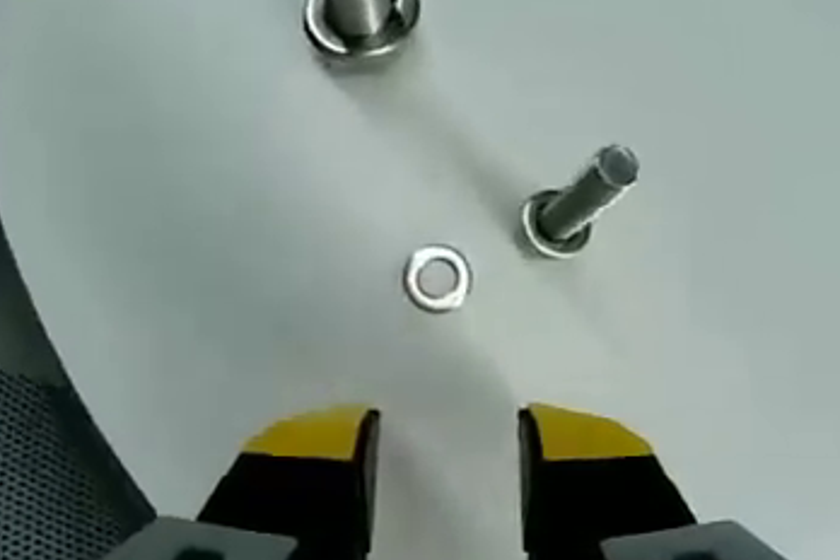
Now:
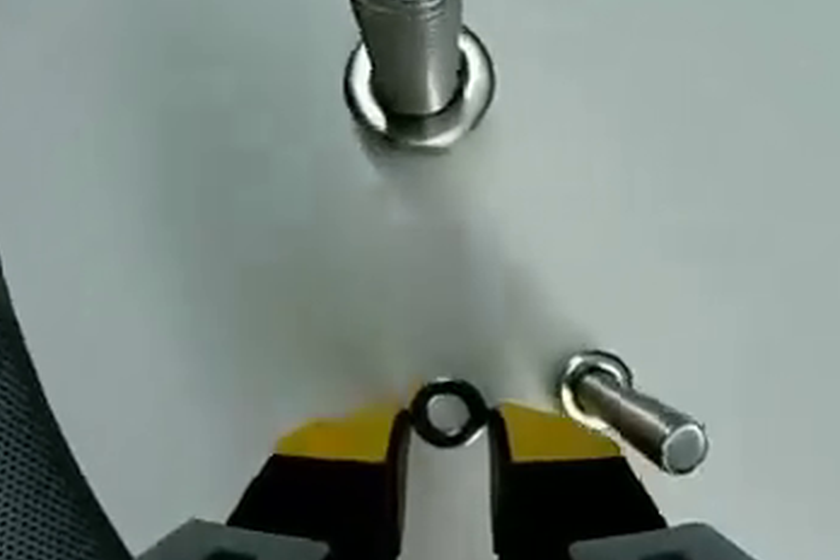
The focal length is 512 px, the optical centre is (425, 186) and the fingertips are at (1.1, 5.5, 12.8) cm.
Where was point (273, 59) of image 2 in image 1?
[237, 24]
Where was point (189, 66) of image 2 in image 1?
[165, 43]
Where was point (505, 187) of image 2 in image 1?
[442, 81]
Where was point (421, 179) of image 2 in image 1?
[373, 88]
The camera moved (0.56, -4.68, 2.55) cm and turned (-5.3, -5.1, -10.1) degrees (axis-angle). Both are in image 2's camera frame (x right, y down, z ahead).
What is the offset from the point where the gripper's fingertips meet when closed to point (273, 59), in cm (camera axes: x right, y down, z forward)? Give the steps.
Match in image 1: (237, 24)
Lens distortion: too large to triangulate
Estimated depth ≈ 14.4 cm
Right of the camera ≈ -4.5 cm
Down from the camera ≈ -3.8 cm
From the fingertips = (right, down, depth) - fingertips = (-4.5, -3.8, 14.4) - (1.1, 5.5, 12.8) = (-5.6, -9.3, 1.6) cm
Between the fingers? no
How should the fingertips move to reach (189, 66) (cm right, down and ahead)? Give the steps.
Match in image 1: (165, 43)
Lens distortion: too large to triangulate
Estimated depth ≈ 14.5 cm
Right of the camera ≈ -7.4 cm
Down from the camera ≈ -3.8 cm
From the fingertips = (right, down, depth) - fingertips = (-7.4, -3.8, 14.5) - (1.1, 5.5, 12.8) = (-8.5, -9.3, 1.7) cm
Between the fingers? no
